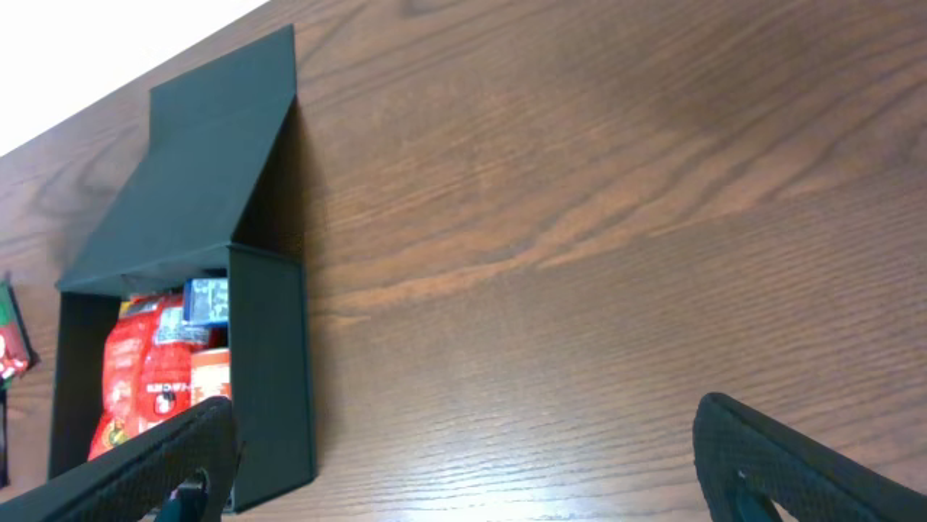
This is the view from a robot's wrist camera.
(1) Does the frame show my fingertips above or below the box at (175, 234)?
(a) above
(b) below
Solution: (b) below
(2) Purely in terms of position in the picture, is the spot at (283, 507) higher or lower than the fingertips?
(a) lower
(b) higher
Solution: (a) lower
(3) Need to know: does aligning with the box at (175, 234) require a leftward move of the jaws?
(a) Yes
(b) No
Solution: (a) Yes
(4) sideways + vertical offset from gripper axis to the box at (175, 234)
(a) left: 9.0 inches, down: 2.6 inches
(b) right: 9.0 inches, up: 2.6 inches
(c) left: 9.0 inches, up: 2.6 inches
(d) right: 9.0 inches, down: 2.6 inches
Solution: (a) left: 9.0 inches, down: 2.6 inches
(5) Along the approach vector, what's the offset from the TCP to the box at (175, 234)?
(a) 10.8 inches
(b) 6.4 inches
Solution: (a) 10.8 inches
